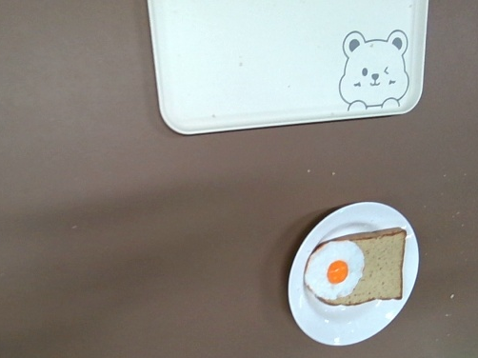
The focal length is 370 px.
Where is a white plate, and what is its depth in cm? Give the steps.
Pixel: (336, 326)
Edge pixels: (300, 326), (406, 220)
Apparent size = √((406 − 300)² + (326 − 220)²) = 150 px
Actual size ≈ 22.3 cm
Depth = focal length × actual size / apparent size = 370 × 22.3 / 150 = 55.0 cm
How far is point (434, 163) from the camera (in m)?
0.572
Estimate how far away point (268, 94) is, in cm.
47.1
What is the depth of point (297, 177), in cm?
51.2
